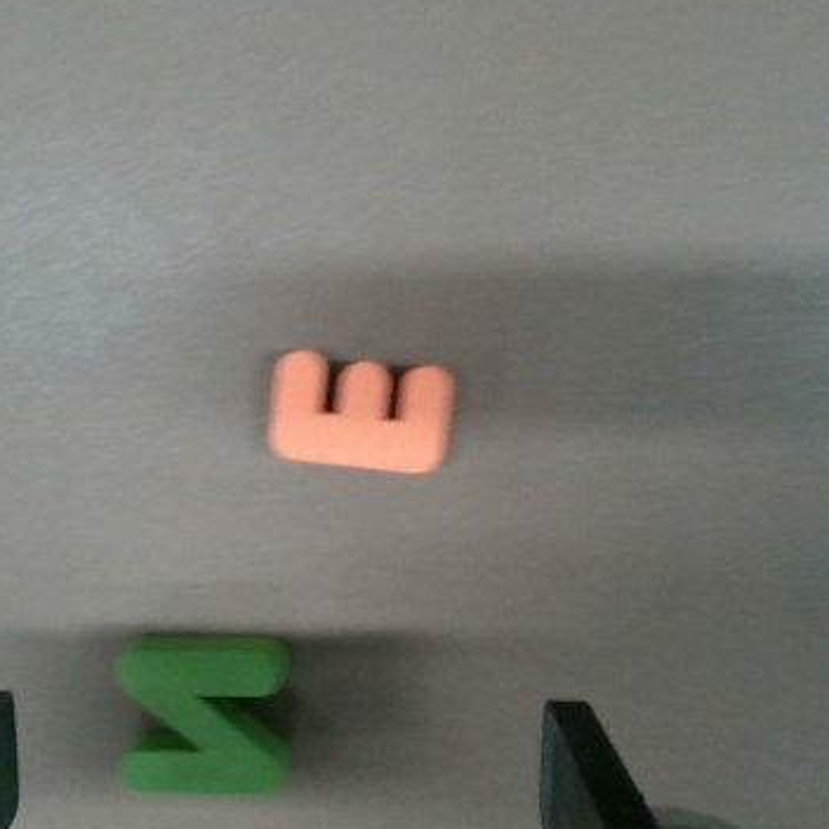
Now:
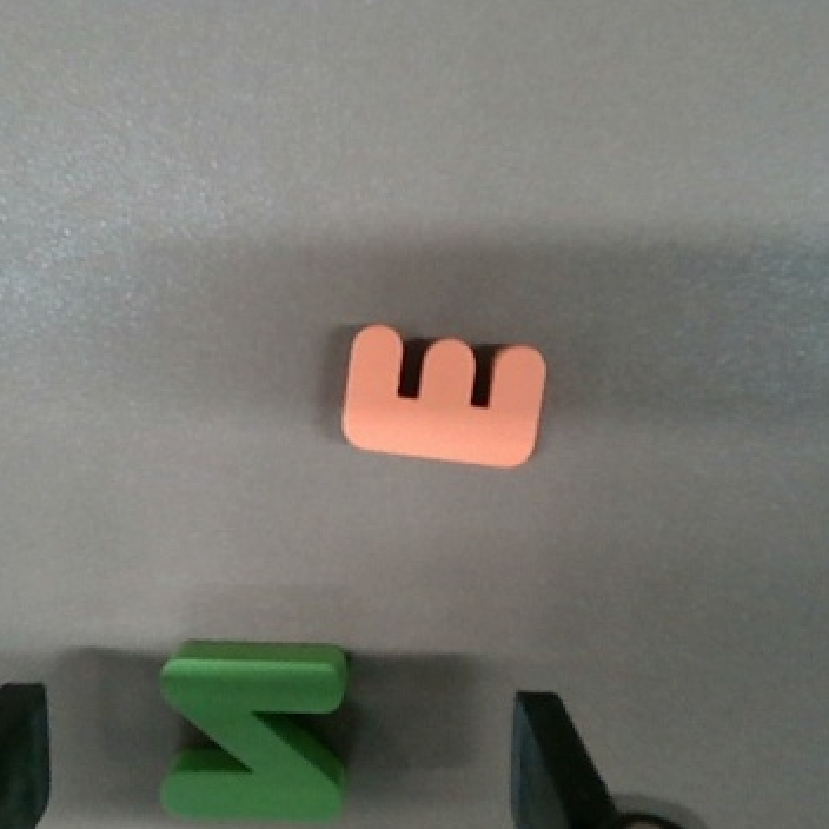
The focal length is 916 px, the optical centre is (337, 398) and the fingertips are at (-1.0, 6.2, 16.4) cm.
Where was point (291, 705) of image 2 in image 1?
[234, 690]
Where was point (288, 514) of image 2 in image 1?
[229, 519]
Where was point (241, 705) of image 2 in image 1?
[189, 691]
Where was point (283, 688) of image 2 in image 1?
[226, 676]
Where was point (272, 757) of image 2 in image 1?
[218, 736]
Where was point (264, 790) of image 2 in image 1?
[213, 766]
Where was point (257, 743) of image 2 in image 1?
[205, 724]
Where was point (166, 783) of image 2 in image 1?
[125, 762]
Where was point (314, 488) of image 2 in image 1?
[251, 495]
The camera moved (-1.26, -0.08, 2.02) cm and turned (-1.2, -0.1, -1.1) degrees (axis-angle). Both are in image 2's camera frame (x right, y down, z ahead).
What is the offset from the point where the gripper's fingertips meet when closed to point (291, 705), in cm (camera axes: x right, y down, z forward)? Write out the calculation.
Match in image 1: (234, 690)
Lens distortion: small
Corrected for the turn = (234, 690) rotated by (1.2, 0.1, 1.1) degrees = (231, 667)
Shift in x = 231 - 291 = -60 px
Pixels from centre = 231 - 337 = -106 px
Depth = (focal length * move right - pixels from centre * move ahead) / shift = (916 * (-1.26) - (-106) * 2.02) / (-60) = (-1154.16 - (-214.12)) / (-60) = -940.04 / (-60) = 15.7 cm
Right of the camera = (x - centre x) * depth / focal length = (291 - 337) * 15.7 / 916 = -0.8 cm
Down from the camera = (y - centre y) * depth / focal length = (705 - 398) * 15.7 / 916 = 5.3 cm
Offset = (right, down, depth) - fingertips = (-0.8, 5.3, 15.7) - (-1.0, 6.2, 16.4) = (0.2, -0.9, -0.7) cm
Would closing now pinch that exact spot? maybe
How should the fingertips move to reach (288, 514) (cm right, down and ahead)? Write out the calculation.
Match in image 1: (229, 519)
Lens distortion: small
Corrected for the turn = (229, 519) rotated by (1.2, 0.1, 1.1) degrees = (229, 497)
Shift in x = 229 - 288 = -59 px
Pixels from centre = 229 - 337 = -108 px
Depth = (focal length * move right - pixels from centre * move ahead) / shift = (916 * (-1.26) - (-108) * 2.02) / (-59) = (-1154.16 - (-218.16)) / (-59) = -936 / (-59) = 15.9 cm
Right of the camera = (x - centre x) * depth / focal length = (288 - 337) * 15.9 / 916 = -0.9 cm
Down from the camera = (y - centre y) * depth / focal length = (514 - 398) * 15.9 / 916 = 2.0 cm
Offset = (right, down, depth) - fingertips = (-0.9, 2.0, 15.9) - (-1.0, 6.2, 16.4) = (0.1, -4.2, -0.5) cm
Would closing now pinch that exact spot? no
